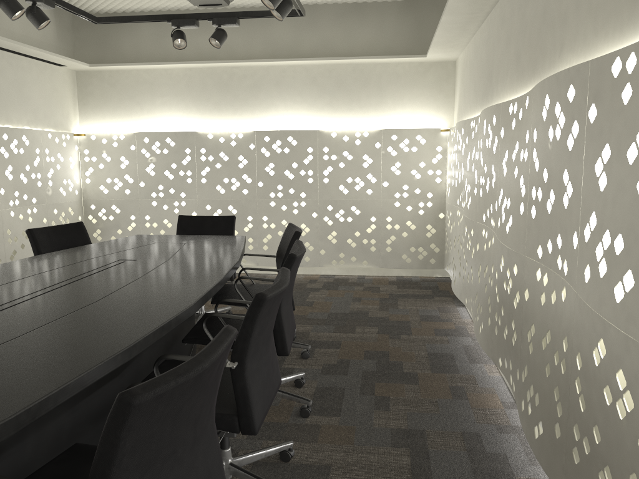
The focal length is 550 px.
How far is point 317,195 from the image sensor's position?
5260mm

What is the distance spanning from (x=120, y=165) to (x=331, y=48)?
234 cm

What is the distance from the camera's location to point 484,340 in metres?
3.00

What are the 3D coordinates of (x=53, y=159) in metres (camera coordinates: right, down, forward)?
(-2.48, -0.75, 5.16)

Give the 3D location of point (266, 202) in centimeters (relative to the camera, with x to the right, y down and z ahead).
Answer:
(-51, -36, 534)

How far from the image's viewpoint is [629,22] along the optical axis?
1.43 metres

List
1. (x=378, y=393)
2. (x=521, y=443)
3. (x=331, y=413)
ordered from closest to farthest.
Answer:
1. (x=521, y=443)
2. (x=331, y=413)
3. (x=378, y=393)

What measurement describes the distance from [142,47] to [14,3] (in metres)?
2.61

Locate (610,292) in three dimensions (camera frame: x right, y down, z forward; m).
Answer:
(0.69, 0.13, 1.32)

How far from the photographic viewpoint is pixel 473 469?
2.05 m

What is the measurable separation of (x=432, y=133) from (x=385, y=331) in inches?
84.8

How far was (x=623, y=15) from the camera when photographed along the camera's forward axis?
1473 millimetres

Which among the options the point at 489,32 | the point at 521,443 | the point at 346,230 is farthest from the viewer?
the point at 346,230

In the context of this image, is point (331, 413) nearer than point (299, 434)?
No

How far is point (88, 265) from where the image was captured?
2601mm

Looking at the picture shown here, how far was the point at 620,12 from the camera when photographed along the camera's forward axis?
1.49 meters

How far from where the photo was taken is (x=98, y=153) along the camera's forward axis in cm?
547

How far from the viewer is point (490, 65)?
3376 millimetres

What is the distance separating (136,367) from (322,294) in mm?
2699

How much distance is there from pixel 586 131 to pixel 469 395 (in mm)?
1562

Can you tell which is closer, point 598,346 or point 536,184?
point 598,346

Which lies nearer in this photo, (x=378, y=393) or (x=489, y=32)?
(x=378, y=393)

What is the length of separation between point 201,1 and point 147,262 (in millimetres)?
2226
